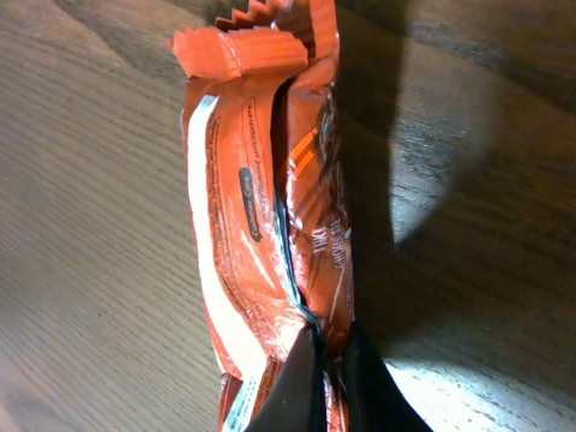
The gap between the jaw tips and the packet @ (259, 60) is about 6.9 cm.
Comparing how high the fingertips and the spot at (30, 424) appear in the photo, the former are higher.
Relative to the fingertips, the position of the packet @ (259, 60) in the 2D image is higher.
